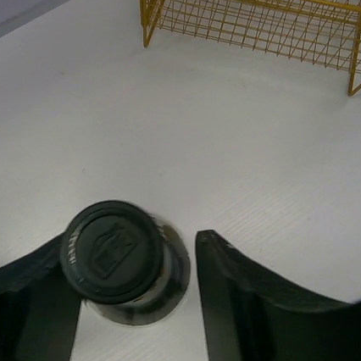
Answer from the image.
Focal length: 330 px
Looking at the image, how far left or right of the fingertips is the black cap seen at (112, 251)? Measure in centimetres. 0.6 cm to the left, approximately.
